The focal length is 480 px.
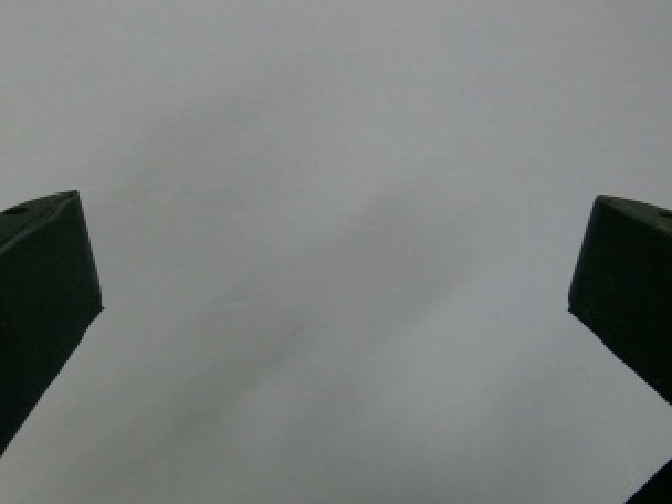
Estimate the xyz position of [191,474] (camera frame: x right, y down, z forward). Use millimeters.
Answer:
(-43, 66, 140)

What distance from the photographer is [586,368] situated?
0.166 meters

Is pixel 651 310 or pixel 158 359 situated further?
pixel 158 359

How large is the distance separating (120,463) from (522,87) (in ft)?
0.676

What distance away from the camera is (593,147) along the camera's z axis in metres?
0.199

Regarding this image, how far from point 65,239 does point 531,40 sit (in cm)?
21.2

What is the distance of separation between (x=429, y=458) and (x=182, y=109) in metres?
0.153

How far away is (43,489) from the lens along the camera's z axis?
13.3cm

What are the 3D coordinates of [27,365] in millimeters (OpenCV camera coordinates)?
(-44, 16, 66)

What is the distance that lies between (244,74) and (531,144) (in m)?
0.119

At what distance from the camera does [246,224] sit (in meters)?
0.170

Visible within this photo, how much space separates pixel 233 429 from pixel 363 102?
13.2 cm

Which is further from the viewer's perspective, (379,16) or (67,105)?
(379,16)

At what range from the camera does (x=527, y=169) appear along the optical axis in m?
0.192

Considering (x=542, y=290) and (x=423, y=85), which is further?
(x=423, y=85)

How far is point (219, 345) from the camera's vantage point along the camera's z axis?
154mm

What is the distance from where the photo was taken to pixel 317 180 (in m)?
0.180

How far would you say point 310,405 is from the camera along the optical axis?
0.151 metres

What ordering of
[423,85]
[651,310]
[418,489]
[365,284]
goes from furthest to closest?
[423,85] → [365,284] → [418,489] → [651,310]

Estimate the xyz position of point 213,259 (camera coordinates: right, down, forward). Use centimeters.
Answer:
(-4.3, 0.3, 16.4)

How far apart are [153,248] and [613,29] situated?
221mm

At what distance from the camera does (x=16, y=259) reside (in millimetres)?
64

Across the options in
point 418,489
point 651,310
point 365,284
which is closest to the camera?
point 651,310
